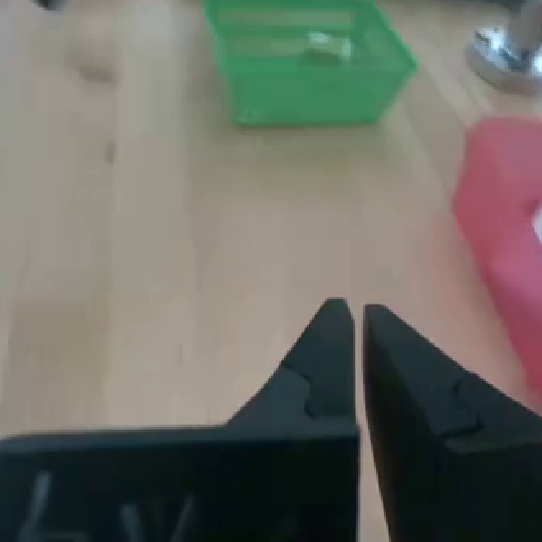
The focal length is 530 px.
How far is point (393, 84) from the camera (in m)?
0.410
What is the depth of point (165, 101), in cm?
41.2
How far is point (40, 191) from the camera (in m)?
0.329
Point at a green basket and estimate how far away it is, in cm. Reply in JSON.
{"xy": [296, 84], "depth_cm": 38.4}
